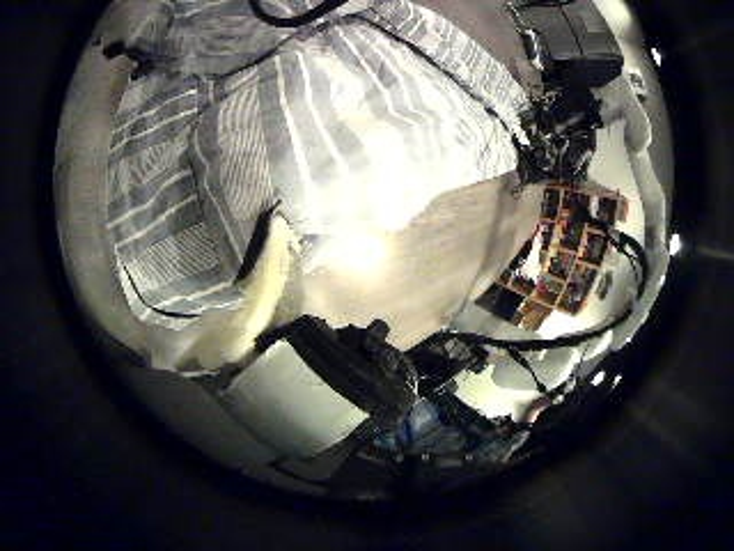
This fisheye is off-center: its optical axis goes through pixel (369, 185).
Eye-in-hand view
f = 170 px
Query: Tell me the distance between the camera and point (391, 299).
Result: 18.7 cm.
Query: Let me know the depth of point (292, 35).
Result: 10.1 cm.
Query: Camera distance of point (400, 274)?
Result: 18.7 cm.
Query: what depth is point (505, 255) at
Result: 37.0 cm.
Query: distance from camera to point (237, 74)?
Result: 9.0 cm.
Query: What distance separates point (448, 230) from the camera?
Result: 21.6 cm.
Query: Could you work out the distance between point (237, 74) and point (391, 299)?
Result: 26.8 cm.
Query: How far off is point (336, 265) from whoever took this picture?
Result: 14.9 cm.
